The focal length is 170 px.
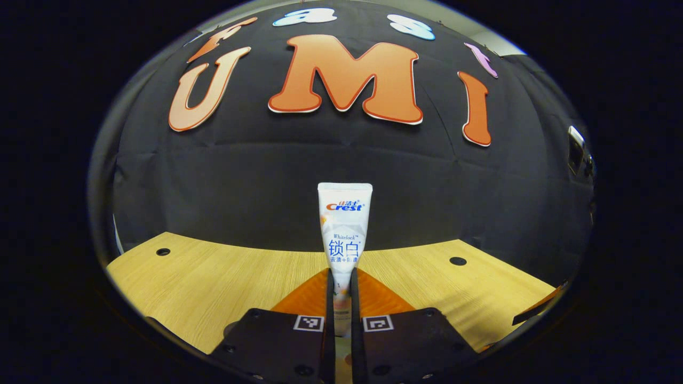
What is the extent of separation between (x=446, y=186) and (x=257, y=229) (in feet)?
1.91

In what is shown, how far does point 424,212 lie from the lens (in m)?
0.48

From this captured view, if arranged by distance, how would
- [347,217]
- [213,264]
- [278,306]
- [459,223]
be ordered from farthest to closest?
[459,223], [213,264], [347,217], [278,306]

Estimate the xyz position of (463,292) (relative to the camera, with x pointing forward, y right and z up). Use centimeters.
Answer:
(26.1, 29.2, -26.1)

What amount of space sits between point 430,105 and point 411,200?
324mm

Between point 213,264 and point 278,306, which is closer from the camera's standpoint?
point 278,306

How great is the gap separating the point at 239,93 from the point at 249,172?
0.25 metres

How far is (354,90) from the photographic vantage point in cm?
34.5

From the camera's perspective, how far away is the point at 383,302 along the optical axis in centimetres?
8.4

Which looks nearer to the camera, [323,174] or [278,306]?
[278,306]

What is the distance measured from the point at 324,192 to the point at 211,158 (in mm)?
427

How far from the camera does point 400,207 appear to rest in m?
0.46

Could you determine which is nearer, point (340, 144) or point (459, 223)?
point (340, 144)

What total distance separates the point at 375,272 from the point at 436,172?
1.175 ft

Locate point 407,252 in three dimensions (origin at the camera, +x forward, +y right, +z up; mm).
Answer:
(483, 211, -205)

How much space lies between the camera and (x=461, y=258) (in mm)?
413

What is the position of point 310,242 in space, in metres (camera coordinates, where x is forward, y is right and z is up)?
(0.463, -0.086, -0.152)

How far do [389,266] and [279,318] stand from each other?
0.41 meters

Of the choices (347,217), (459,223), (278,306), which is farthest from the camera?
(459,223)

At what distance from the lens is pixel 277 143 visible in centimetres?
37.5

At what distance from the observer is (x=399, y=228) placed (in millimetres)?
484

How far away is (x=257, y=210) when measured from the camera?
0.42 m

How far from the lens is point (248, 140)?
36.3 centimetres
